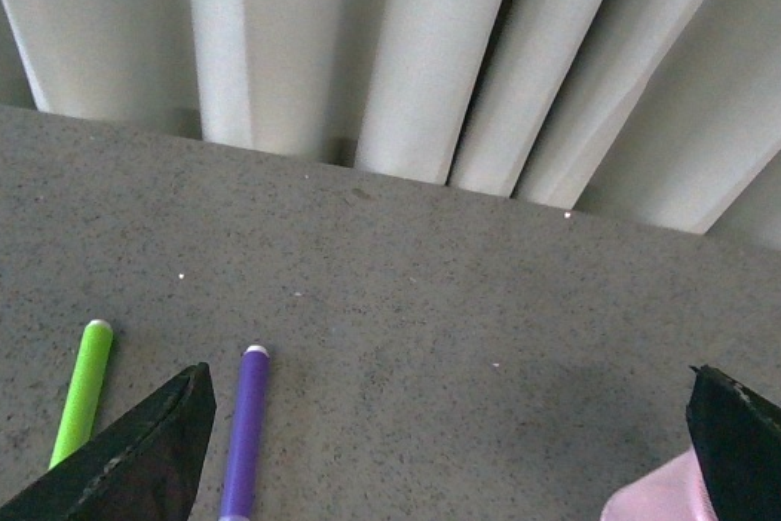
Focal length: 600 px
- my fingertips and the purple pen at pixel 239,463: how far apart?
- About 24.2 cm
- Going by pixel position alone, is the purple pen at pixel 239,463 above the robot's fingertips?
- No
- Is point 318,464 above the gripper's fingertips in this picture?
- No
